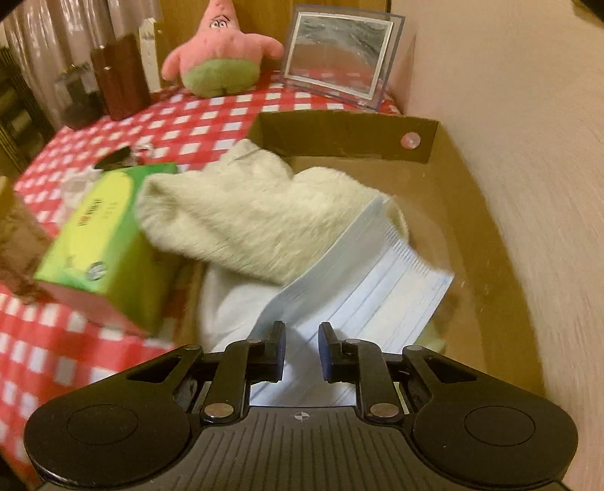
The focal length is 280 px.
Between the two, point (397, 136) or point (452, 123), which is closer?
point (452, 123)

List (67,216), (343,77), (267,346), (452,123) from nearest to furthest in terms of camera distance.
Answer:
1. (267,346)
2. (452,123)
3. (67,216)
4. (343,77)

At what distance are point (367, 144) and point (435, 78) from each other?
136 mm

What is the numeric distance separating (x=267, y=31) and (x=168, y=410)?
0.670 m

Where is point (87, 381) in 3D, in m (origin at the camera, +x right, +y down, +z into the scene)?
(-0.186, 0.103, 0.182)

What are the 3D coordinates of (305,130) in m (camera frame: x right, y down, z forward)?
(0.008, -0.154, 0.303)

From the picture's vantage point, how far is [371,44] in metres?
0.333

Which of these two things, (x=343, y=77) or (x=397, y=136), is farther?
(x=343, y=77)

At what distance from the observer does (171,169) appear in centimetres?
20.8

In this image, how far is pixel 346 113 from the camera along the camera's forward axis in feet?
0.932

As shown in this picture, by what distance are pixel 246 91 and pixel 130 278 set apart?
18.02 inches

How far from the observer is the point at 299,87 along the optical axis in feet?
1.484

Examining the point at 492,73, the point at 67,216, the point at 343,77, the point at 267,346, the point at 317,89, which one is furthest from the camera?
the point at 317,89

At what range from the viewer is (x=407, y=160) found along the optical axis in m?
0.320

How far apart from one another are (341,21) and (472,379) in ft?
1.675

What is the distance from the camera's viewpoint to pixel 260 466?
0.041 metres

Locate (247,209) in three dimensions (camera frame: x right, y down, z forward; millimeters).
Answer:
(-32, -34, 171)

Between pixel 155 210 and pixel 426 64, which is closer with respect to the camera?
pixel 155 210

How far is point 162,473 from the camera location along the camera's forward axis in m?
0.036

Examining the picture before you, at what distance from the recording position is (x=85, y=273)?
147 mm

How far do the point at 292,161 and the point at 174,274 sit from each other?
18.8cm

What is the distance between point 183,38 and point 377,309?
2.267ft

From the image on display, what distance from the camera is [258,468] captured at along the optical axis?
4.1 centimetres
